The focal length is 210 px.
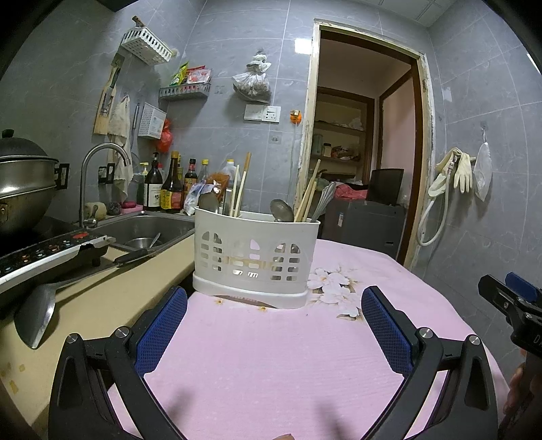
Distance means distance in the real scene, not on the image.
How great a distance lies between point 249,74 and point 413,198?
111.9cm

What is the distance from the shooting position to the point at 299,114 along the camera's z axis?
0.875m

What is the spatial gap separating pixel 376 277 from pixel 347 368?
29.9 cm

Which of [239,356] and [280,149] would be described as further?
[280,149]

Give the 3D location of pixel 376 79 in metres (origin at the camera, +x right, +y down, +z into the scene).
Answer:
(1.189, -1.697, 1.701)

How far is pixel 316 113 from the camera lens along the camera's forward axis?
6.856 ft

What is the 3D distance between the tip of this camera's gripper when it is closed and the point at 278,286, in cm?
16.5

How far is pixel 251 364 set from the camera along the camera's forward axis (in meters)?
0.179

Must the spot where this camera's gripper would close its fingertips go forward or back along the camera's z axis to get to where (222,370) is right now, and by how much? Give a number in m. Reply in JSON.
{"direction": "forward", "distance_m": 0.034}

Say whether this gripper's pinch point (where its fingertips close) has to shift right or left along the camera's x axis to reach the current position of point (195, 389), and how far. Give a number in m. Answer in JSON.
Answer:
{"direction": "left", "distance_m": 0.067}

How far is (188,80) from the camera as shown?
0.790 metres

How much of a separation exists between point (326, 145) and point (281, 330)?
2.268 meters

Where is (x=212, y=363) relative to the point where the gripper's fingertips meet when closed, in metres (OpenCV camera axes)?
(-0.059, 0.101, 0.041)

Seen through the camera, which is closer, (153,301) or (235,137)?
(153,301)

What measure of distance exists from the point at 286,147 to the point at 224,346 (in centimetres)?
90.6

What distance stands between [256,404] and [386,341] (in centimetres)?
13.2

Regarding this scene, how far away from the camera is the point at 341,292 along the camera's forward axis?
351mm

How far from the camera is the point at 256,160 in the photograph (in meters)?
0.952

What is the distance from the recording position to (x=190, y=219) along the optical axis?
2.481ft

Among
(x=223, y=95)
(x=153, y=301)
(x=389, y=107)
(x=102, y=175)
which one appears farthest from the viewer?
(x=389, y=107)

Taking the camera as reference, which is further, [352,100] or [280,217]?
[352,100]

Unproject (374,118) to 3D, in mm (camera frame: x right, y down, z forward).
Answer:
(1159, -1245, 1911)

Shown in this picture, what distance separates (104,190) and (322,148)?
2085mm

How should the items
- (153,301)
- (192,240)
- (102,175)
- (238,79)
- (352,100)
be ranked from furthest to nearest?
(352,100), (238,79), (102,175), (192,240), (153,301)

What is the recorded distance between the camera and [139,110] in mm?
693

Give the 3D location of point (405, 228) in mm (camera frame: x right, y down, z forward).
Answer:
(817, 0, 1083)

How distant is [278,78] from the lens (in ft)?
2.799
